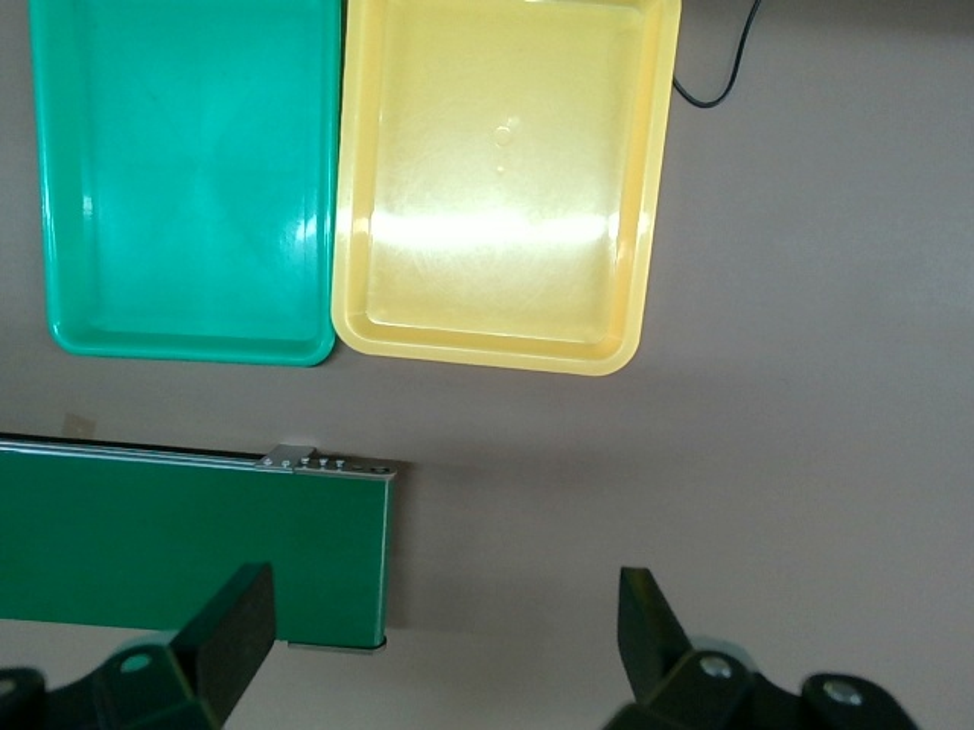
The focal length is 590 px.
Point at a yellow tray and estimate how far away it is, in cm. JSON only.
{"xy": [506, 120], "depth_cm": 50.3}
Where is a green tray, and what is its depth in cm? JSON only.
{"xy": [187, 113], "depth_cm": 50.6}
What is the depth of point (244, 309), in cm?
52.9
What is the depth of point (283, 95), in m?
0.503
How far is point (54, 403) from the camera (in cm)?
54.3
